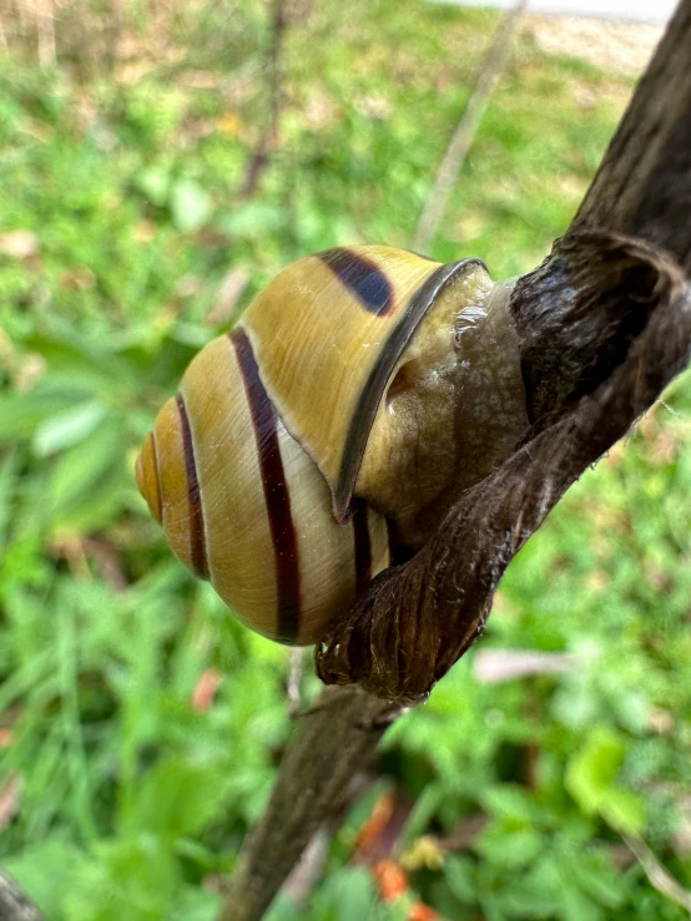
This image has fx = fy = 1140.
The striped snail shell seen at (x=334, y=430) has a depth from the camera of 5.6 cm.
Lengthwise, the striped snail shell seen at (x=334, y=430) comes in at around 2.1 cm.
